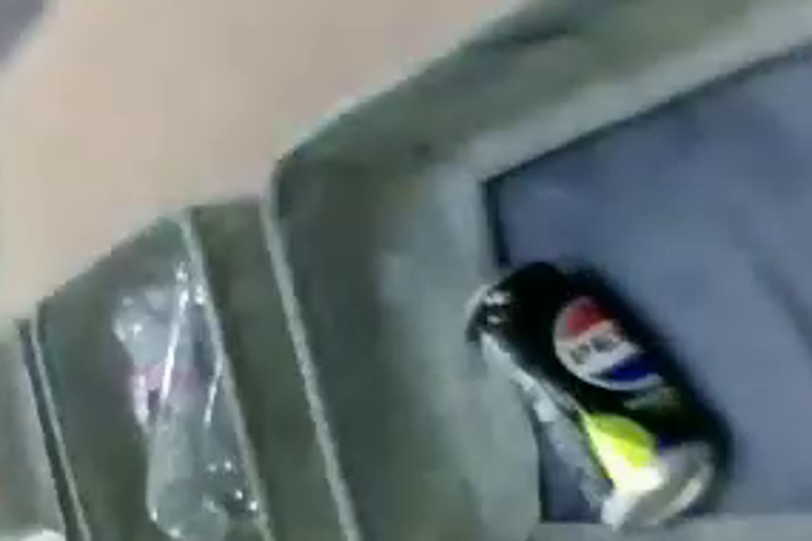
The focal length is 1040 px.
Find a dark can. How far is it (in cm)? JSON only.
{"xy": [622, 417], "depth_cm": 38.4}
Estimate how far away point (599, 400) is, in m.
0.39
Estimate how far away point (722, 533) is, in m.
0.39
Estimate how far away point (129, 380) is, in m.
0.78
